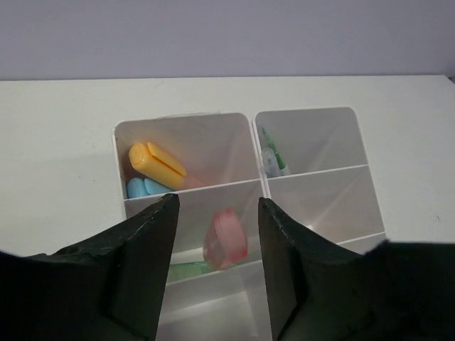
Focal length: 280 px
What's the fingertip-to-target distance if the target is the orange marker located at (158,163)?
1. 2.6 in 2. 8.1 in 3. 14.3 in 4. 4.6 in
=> 1. 2.6 in
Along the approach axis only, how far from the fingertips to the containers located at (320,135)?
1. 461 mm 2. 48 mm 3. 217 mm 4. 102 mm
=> 4. 102 mm
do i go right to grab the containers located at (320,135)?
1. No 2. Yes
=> 2. Yes
